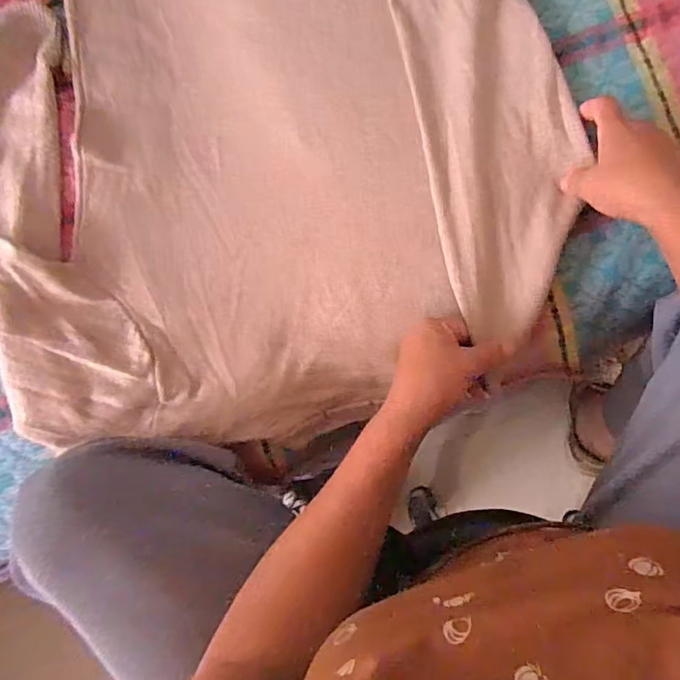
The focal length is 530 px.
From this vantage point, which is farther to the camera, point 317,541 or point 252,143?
point 252,143

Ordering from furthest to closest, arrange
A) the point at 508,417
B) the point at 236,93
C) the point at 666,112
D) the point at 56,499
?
the point at 508,417, the point at 236,93, the point at 666,112, the point at 56,499

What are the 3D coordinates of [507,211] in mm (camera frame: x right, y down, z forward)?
(158, -119, 475)

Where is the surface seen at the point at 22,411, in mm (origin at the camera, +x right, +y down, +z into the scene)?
(-269, 63, 513)

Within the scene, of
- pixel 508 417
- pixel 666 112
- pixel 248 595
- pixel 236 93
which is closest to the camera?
pixel 248 595

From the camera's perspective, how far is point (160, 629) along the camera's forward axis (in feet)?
1.389

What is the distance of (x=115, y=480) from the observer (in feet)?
1.423

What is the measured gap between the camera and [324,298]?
0.508 m

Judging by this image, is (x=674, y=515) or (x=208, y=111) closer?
(x=674, y=515)

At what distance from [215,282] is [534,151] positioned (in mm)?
322

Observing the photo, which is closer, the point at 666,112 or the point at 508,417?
the point at 666,112

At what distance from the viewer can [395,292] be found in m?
0.493

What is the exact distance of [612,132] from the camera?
1.326ft

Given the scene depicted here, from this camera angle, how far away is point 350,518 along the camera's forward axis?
1.266 ft

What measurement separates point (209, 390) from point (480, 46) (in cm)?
40.5

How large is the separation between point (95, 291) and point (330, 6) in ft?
1.178

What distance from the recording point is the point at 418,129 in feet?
1.629

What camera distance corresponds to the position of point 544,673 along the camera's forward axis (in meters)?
0.230

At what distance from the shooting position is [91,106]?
0.580 m

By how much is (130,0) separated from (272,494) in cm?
53.0

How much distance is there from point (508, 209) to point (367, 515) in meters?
0.297

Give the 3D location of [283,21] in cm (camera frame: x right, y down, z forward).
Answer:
(-5.0, -32.0, 55.9)

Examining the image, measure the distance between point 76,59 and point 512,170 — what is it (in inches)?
17.97
